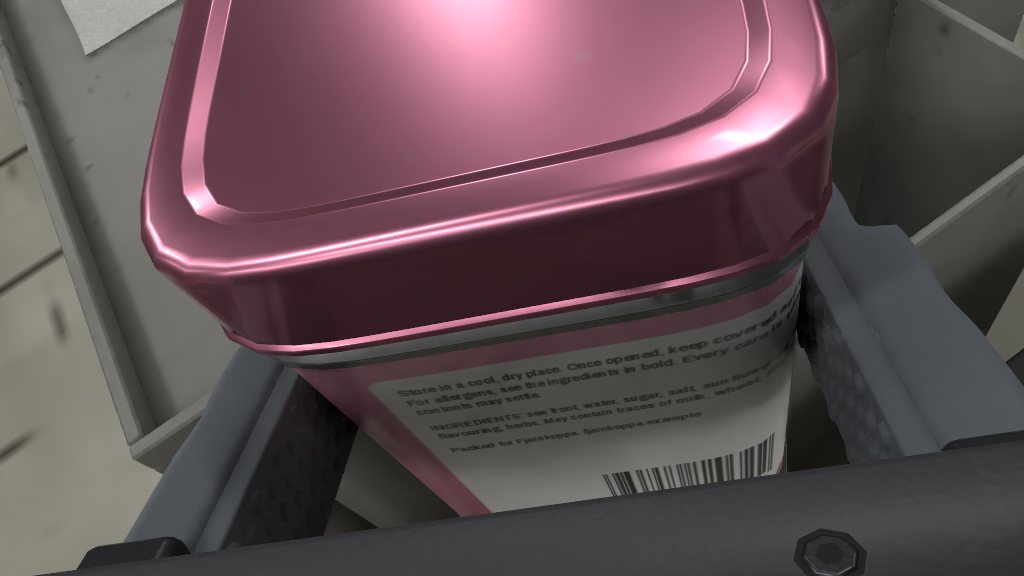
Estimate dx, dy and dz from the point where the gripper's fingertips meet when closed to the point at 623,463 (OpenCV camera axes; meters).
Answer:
(0.010, 0.037, -0.016)

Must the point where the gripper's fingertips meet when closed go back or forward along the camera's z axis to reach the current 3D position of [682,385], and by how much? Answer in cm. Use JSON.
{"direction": "back", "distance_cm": 4.1}

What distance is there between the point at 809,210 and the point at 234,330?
0.066 meters

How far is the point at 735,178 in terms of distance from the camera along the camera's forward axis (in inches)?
2.83

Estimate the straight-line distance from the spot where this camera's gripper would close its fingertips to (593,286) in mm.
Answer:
68

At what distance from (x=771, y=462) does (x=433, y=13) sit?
105 millimetres

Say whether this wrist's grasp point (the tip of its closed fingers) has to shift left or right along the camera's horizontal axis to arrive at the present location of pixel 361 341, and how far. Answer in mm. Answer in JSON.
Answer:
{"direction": "left", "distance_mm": 26}

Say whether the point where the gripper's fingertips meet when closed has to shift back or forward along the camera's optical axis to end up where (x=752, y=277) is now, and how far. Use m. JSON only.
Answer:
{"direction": "back", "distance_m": 0.063}

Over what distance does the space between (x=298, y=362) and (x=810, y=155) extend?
0.064 m

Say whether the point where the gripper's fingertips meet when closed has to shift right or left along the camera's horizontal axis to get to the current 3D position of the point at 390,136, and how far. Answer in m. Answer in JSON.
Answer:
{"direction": "left", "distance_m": 0.022}

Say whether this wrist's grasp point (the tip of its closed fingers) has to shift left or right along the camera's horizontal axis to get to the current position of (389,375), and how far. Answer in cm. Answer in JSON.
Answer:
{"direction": "left", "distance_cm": 2.5}

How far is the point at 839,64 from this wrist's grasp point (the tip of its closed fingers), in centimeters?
22.9

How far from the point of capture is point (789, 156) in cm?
7.2

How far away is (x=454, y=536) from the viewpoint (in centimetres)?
6.7

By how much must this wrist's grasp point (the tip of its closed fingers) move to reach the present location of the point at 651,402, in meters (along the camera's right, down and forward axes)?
(0.011, 0.024, -0.037)

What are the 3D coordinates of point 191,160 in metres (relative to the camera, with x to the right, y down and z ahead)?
(-0.036, -0.014, 0.090)

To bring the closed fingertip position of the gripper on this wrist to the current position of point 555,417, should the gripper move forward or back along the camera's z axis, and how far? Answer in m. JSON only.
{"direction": "back", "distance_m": 0.034}

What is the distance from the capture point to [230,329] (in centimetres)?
9.5

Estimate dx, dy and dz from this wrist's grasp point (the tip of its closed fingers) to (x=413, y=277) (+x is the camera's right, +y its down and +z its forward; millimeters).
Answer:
(-19, 6, -71)

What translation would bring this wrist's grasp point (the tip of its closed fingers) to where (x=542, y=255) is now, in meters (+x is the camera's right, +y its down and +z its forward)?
(-0.006, 0.004, -0.073)
